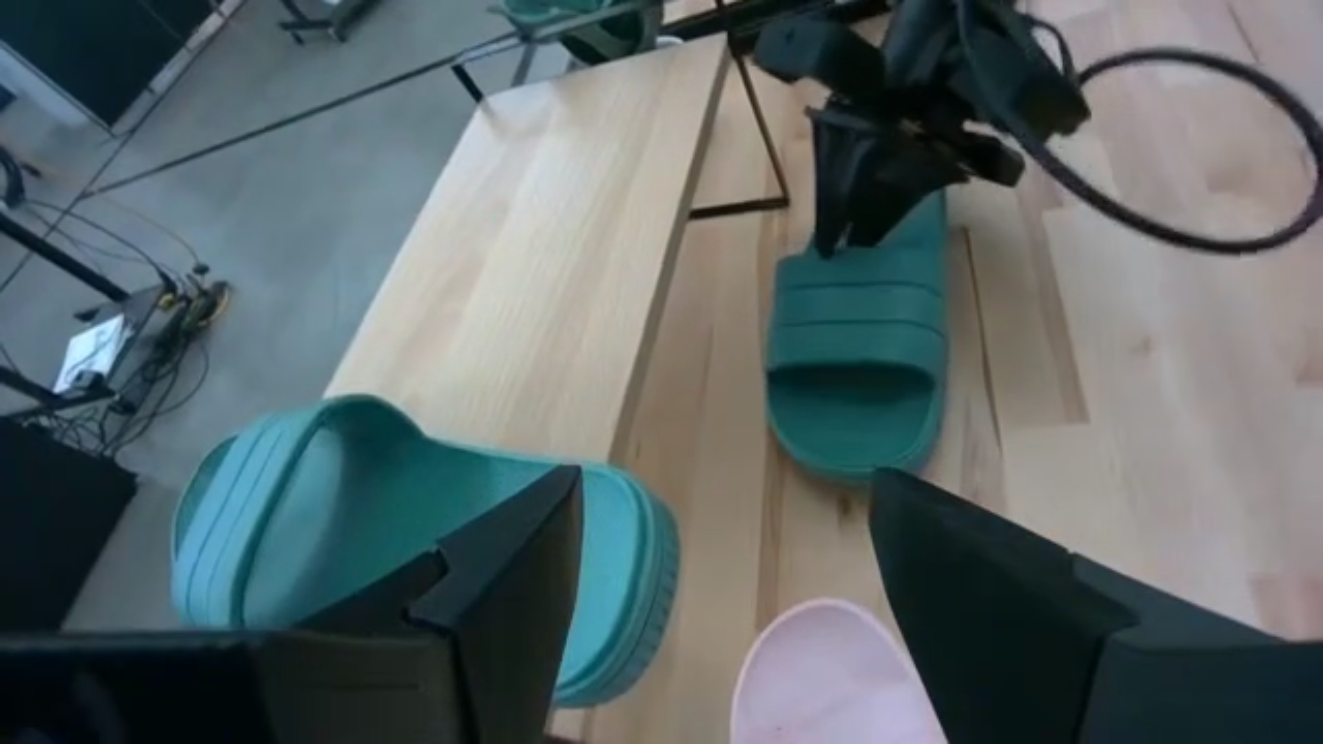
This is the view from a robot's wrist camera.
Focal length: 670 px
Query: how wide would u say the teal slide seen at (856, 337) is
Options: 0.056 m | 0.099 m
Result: 0.099 m
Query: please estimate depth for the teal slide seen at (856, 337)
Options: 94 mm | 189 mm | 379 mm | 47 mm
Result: 379 mm
